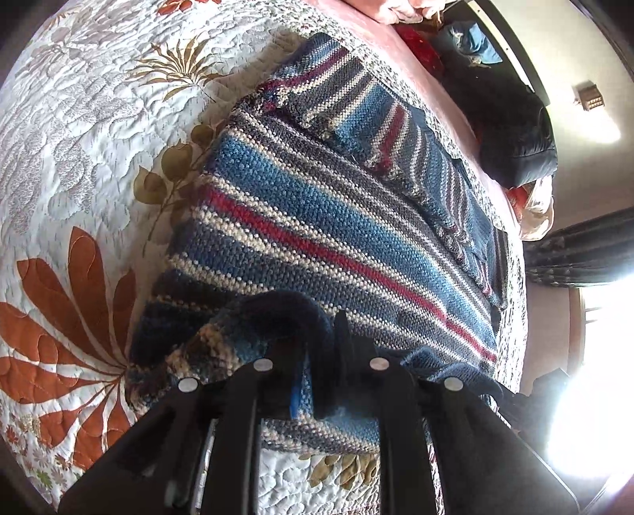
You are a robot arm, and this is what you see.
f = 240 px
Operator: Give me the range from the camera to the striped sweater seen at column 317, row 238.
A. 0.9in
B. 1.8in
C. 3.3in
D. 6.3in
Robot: D. 6.3in
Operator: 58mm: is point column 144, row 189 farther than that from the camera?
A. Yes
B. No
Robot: A. Yes
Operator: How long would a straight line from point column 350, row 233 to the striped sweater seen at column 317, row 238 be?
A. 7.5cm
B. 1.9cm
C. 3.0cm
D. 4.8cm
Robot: C. 3.0cm
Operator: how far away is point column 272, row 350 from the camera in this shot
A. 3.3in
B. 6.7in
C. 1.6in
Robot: A. 3.3in
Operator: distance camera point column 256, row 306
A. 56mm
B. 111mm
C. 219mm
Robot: B. 111mm
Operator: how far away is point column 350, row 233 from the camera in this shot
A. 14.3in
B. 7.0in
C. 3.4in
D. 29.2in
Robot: B. 7.0in
